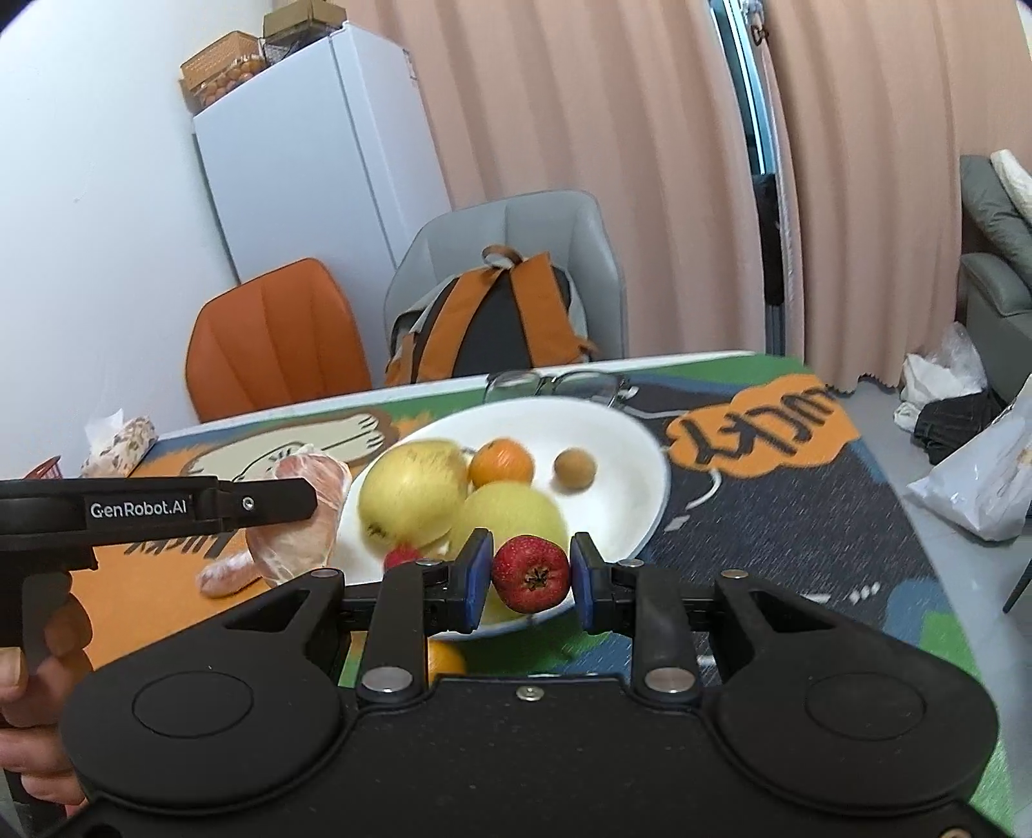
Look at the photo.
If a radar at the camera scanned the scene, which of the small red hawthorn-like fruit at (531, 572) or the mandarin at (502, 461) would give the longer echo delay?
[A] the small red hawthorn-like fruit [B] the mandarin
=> [B]
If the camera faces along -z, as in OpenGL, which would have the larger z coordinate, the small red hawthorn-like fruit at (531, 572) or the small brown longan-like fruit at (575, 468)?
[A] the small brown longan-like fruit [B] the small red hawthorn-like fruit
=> [B]
